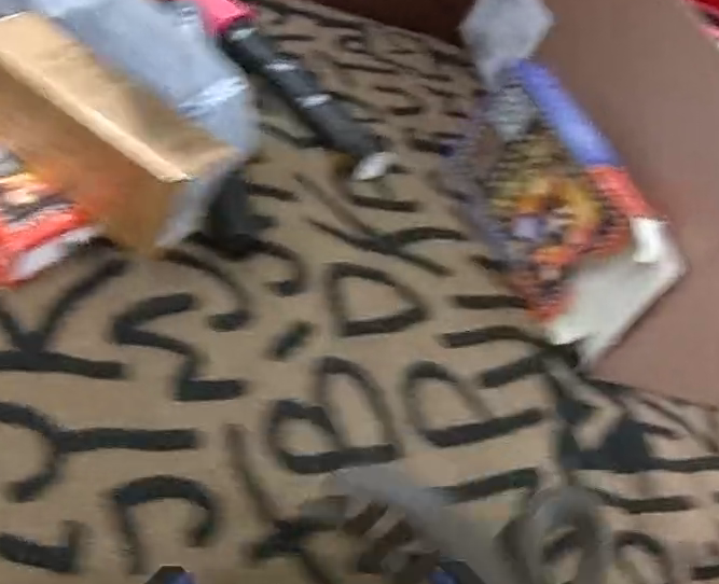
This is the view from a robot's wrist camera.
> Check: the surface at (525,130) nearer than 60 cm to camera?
yes
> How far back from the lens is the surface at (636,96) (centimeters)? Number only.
30.2
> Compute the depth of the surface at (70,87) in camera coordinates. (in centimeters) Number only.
20.3
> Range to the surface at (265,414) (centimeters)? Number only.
21.9
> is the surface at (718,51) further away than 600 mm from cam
no
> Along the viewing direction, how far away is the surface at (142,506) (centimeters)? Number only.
18.4
